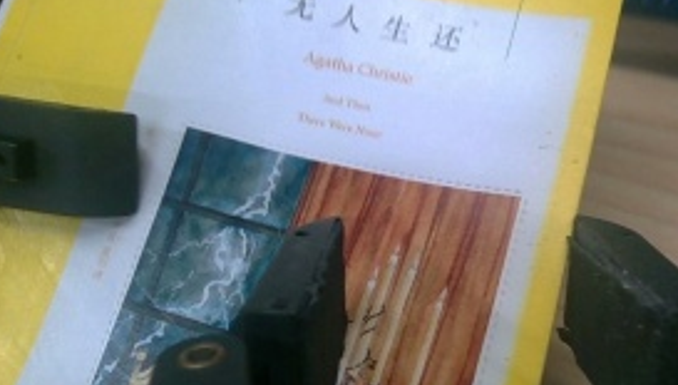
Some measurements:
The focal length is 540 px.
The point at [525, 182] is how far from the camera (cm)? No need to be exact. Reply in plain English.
From the viewpoint of this photo, the point at [525, 182] is 10 centimeters away.
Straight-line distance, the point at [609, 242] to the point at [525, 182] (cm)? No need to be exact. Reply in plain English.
Measured point to point, the point at [609, 242] and the point at [525, 182] are 2 centimeters apart.
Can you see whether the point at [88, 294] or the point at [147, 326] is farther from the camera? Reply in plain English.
Given the point at [88, 294] and the point at [147, 326], the farther one from the lens is the point at [88, 294].
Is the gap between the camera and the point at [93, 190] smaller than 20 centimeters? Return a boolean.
true
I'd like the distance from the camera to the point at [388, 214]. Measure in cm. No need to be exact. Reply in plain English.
The point at [388, 214] lies at roughly 10 centimeters from the camera.
